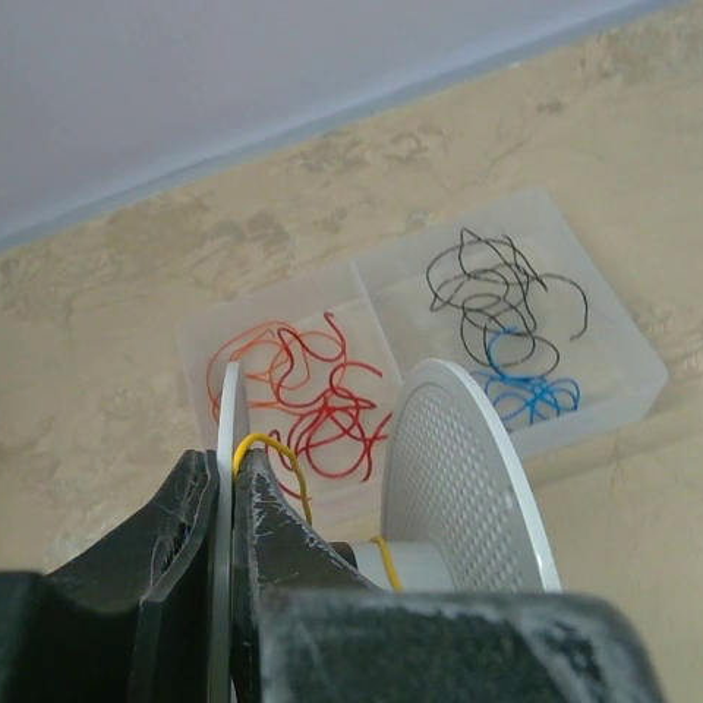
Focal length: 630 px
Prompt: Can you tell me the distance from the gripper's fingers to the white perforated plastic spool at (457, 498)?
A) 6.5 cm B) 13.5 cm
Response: A)

